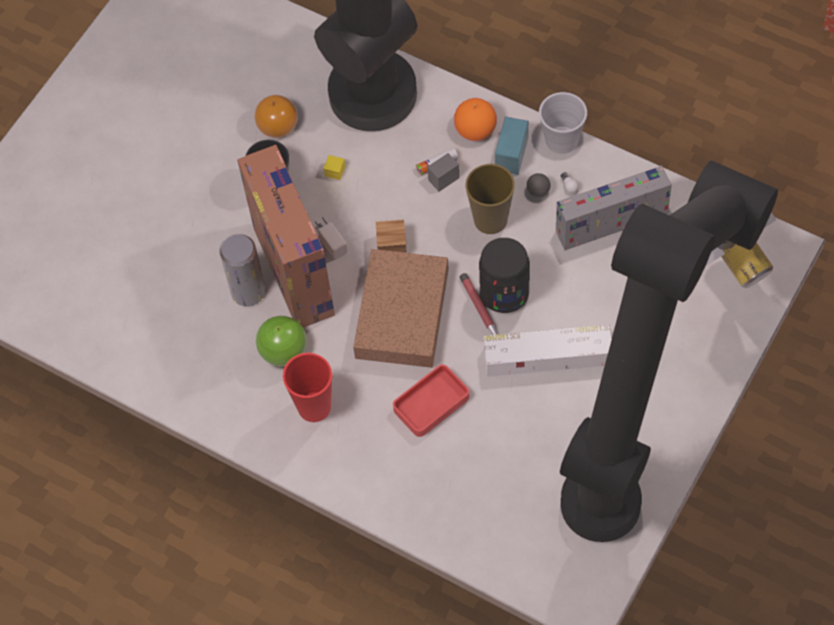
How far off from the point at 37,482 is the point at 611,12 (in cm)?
157.9

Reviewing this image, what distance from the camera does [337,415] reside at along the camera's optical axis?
9.153 feet

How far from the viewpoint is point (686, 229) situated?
223.6 centimetres

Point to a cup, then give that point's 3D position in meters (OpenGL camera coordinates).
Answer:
(309, 385), at (-0.155, -0.106, -2.787)

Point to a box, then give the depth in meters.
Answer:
(546,350), 2.778 meters

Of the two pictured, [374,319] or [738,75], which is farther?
[738,75]

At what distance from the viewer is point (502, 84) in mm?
4114

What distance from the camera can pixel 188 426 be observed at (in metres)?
2.79

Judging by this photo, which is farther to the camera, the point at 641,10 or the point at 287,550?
the point at 641,10

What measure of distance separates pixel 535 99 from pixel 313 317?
139.4 centimetres

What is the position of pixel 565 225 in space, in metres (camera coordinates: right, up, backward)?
(0.217, 0.128, -2.834)

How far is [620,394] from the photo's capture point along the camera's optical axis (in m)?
2.41

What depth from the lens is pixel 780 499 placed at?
3.65m

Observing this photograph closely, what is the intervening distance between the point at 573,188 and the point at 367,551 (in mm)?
1014

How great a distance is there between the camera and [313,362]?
2.73 m

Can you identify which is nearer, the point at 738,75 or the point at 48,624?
the point at 48,624

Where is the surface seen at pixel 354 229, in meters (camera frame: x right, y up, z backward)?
(-0.096, 0.126, -2.931)

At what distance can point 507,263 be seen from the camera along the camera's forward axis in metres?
2.77

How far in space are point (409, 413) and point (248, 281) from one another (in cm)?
30.3
